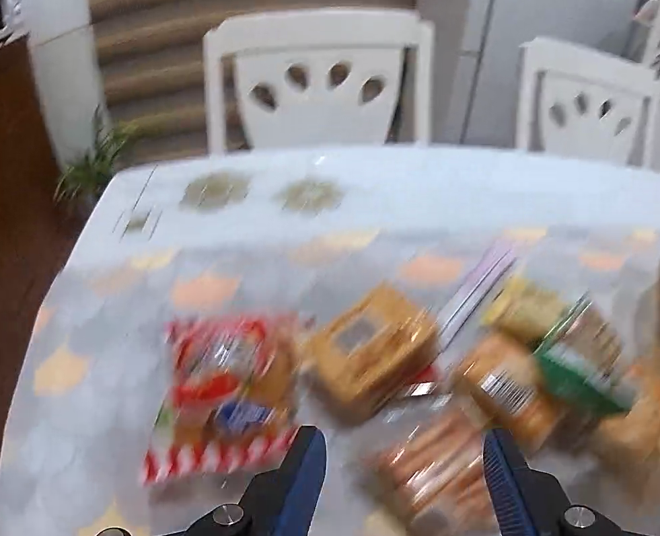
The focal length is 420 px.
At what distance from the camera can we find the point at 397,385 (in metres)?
0.25

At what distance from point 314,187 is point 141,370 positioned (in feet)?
0.93

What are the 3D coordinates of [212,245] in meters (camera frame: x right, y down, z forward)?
(-0.119, -0.025, 0.404)

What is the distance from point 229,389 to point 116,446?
0.385 feet

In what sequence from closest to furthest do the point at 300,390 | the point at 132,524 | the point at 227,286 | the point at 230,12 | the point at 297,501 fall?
the point at 297,501 → the point at 132,524 → the point at 300,390 → the point at 227,286 → the point at 230,12

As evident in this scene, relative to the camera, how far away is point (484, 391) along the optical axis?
0.23m

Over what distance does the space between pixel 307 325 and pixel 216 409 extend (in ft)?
0.40

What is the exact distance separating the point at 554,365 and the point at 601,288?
18.5 cm

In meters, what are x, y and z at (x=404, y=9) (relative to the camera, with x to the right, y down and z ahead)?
(0.242, -1.053, 1.404)

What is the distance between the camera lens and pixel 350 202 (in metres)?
0.45

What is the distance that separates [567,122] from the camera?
656 mm

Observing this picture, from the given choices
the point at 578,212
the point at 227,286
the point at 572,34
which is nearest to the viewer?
the point at 227,286

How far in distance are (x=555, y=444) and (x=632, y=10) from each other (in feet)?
4.14

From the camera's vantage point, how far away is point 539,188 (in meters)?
0.48

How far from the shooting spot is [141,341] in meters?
0.31

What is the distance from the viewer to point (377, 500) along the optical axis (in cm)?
21.8

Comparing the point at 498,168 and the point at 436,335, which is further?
the point at 498,168

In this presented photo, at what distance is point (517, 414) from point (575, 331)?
8.5cm

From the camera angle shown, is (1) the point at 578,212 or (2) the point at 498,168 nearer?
(1) the point at 578,212

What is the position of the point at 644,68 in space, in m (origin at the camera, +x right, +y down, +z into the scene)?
(0.606, -0.447, 0.589)

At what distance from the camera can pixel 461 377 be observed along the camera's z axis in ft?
0.81

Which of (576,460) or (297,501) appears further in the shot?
(576,460)

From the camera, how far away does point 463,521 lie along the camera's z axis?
0.593ft
